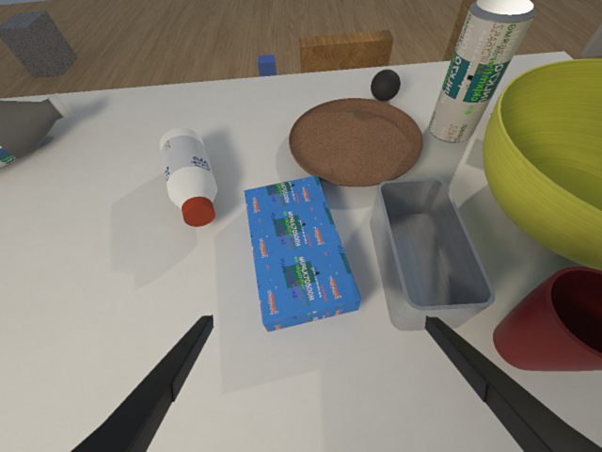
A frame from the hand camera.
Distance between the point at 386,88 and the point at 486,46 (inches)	5.2 inches
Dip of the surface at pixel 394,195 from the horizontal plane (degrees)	90°
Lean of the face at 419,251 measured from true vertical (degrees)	90°
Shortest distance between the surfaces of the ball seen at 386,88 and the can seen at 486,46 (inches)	2.3 inches
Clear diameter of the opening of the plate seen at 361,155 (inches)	6.2 inches
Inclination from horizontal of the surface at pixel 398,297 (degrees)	90°
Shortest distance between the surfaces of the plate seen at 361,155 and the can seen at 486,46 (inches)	0.7 inches
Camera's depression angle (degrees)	55°
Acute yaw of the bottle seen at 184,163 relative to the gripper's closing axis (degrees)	68°
